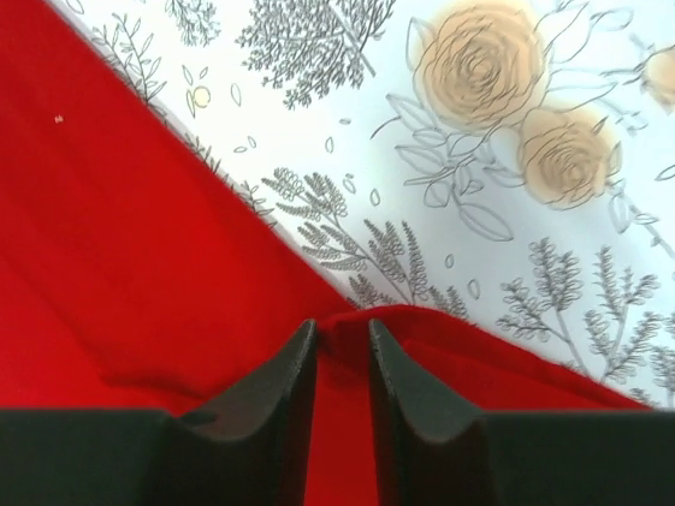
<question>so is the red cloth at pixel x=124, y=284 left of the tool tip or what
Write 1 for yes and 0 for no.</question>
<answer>1</answer>
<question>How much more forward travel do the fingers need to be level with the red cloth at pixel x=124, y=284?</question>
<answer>37 millimeters from the fingertips.</answer>
